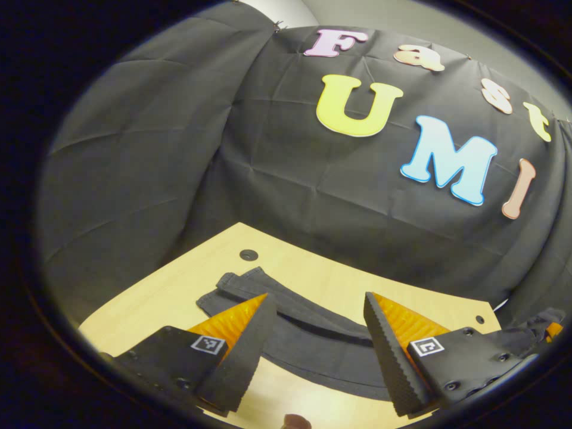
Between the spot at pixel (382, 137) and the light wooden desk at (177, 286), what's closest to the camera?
the light wooden desk at (177, 286)
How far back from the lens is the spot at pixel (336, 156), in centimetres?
75.9 centimetres
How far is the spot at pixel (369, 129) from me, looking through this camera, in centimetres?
64.7 centimetres
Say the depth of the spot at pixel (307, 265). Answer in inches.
25.3 inches
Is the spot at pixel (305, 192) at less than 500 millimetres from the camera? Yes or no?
no
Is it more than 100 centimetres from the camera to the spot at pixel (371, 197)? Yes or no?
no
